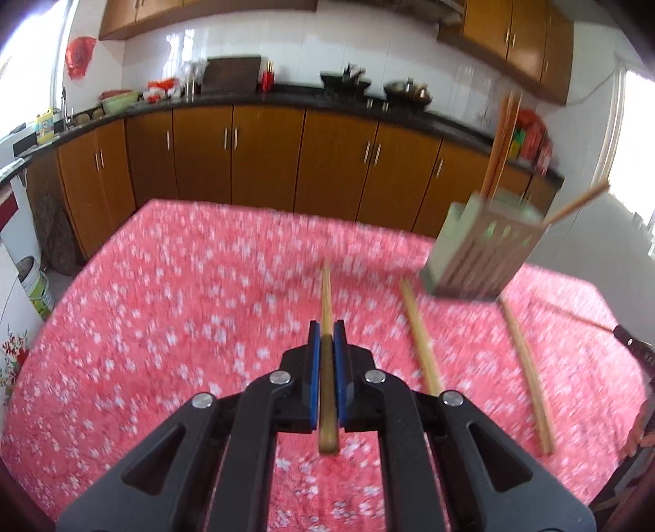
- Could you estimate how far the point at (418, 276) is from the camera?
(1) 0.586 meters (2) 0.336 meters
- 2
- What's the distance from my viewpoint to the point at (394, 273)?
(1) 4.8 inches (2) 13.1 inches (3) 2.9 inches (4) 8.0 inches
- 2
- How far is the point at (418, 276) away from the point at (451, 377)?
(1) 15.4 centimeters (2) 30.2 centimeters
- 1
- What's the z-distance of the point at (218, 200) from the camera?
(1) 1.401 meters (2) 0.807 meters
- 1
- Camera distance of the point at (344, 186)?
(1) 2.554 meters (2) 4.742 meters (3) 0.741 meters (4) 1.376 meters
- 4
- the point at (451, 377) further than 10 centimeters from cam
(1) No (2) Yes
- 2
